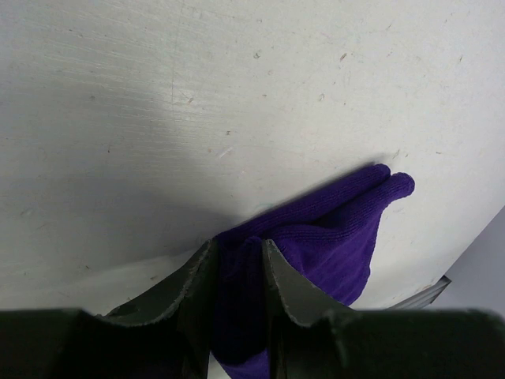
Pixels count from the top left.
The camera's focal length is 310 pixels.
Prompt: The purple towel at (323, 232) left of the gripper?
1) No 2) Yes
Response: 1)

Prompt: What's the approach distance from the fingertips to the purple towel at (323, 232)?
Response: 0.018 m

